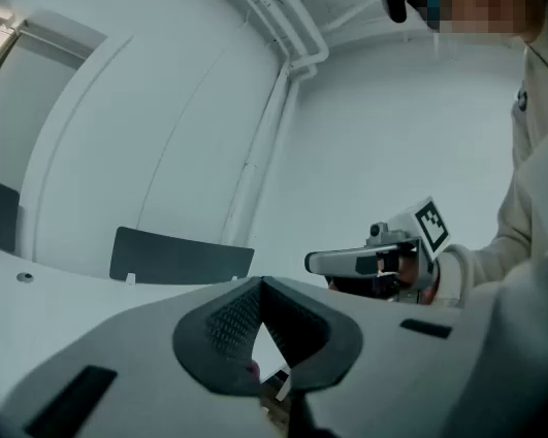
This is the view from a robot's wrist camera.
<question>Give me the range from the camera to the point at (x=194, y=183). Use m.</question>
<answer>0.791 metres</answer>
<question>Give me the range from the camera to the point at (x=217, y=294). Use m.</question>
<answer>0.079 metres</answer>
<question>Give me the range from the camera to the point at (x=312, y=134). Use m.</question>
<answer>1.259 metres</answer>
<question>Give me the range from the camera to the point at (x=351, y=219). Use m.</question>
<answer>1.005 metres</answer>
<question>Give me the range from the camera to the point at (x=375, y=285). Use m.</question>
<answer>0.186 metres</answer>
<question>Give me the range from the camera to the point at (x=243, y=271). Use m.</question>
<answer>1.036 metres</answer>
